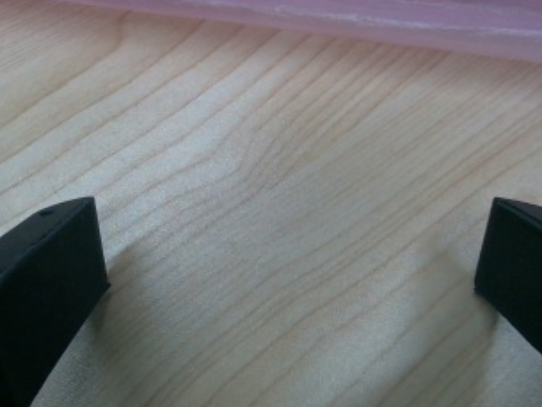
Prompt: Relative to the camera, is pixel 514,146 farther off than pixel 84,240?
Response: yes

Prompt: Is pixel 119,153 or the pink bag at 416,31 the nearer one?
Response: pixel 119,153

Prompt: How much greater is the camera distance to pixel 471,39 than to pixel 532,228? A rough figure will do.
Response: ~63 millimetres

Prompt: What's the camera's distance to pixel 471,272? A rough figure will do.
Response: ~100 millimetres

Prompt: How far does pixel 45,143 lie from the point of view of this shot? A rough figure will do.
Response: ~112 millimetres

